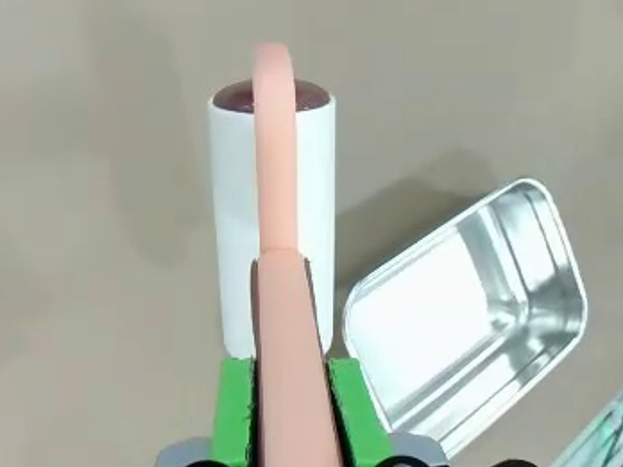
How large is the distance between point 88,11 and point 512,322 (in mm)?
361

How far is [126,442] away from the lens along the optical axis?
341 mm

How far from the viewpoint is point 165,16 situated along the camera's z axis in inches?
14.31

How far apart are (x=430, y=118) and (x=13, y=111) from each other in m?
0.28

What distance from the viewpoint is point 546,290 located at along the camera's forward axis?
0.45 meters

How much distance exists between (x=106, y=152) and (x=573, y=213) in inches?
14.65

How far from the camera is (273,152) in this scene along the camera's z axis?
0.18 meters

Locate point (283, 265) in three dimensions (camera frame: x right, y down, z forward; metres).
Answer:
(-0.008, 0.009, 0.178)

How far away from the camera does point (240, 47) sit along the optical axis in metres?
0.38

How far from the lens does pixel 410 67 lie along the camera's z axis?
0.44 m

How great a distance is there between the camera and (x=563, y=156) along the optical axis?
51.0 centimetres

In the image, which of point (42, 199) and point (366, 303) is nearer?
point (42, 199)

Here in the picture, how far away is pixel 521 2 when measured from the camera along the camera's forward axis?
0.50 m

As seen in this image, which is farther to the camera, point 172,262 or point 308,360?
point 172,262

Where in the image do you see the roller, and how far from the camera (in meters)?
[274, 206], 0.182 meters

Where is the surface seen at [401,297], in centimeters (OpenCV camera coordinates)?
(6.0, 4.3, 42.7)

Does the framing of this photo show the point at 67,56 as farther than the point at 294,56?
No

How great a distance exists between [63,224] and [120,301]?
0.05 m
